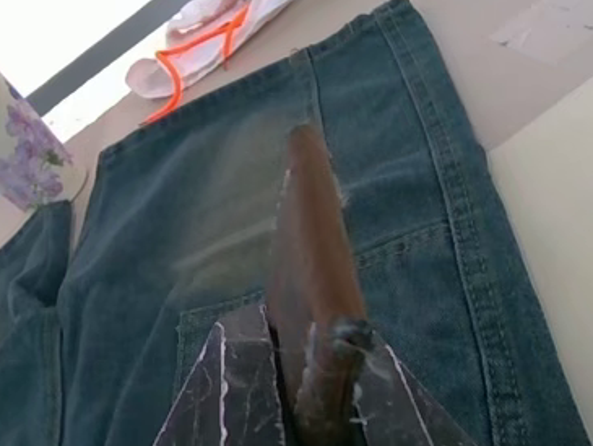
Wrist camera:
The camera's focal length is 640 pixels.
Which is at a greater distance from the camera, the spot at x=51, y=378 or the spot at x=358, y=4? The spot at x=358, y=4.
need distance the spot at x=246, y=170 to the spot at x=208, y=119 3.4 in.
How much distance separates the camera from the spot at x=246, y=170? 16.1 in.
